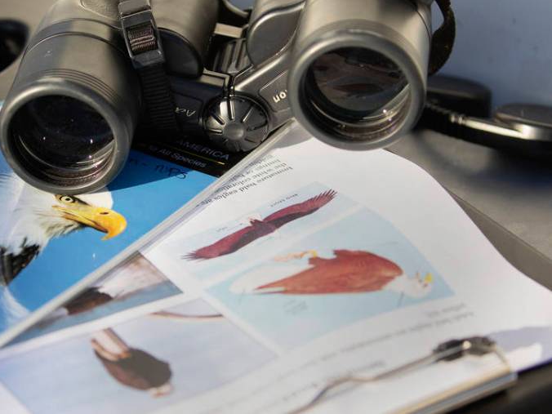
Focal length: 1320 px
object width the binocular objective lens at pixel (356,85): 0.039 meters
